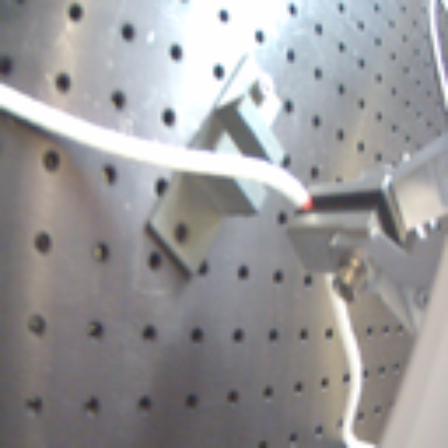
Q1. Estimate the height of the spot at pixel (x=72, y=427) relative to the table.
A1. 0.0 centimetres.

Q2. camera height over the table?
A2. 14.6 centimetres.

